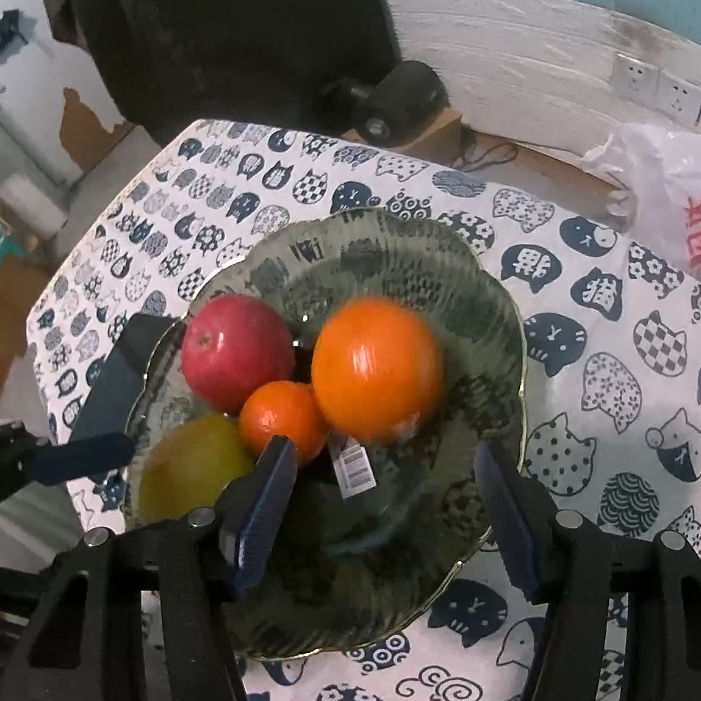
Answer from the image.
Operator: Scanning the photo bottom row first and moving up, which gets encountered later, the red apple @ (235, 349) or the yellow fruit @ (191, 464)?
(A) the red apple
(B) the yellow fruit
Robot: A
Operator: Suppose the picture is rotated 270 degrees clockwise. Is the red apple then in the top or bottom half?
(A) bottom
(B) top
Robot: A
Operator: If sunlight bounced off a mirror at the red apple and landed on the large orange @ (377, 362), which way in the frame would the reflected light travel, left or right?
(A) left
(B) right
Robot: B
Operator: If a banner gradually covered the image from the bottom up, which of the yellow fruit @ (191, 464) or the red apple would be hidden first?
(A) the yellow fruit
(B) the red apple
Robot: A
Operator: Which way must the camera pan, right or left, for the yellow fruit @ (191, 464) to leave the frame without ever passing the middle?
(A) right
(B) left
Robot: A
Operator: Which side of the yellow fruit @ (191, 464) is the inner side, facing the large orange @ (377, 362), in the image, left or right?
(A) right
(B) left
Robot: A
